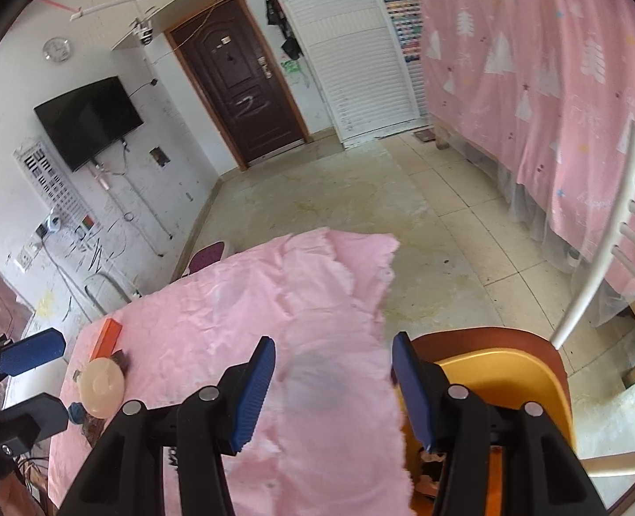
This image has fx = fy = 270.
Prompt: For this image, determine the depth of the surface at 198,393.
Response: About 7.4 cm

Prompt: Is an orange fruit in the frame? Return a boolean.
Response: False

